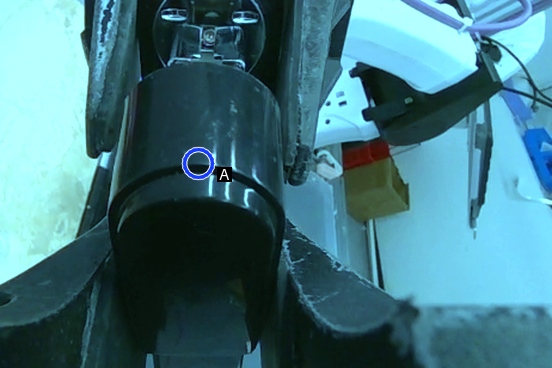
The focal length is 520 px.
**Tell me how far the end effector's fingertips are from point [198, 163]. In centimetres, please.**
7.3cm.

